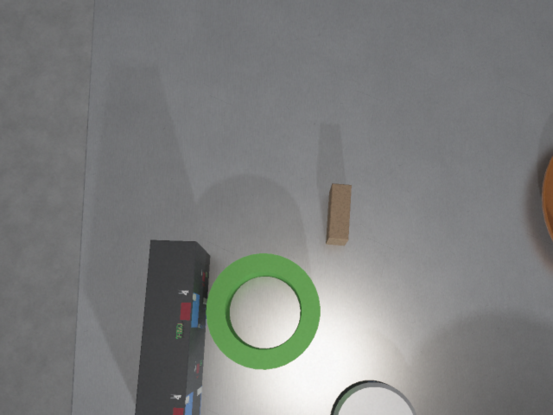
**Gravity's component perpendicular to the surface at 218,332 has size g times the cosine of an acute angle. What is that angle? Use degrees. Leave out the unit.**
0

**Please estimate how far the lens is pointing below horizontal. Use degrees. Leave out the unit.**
77

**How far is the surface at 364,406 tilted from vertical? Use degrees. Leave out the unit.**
90

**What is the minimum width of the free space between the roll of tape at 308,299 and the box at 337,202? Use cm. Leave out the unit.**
4.3

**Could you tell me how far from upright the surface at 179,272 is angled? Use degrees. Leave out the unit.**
90

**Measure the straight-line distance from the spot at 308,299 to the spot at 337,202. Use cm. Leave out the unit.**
10.7

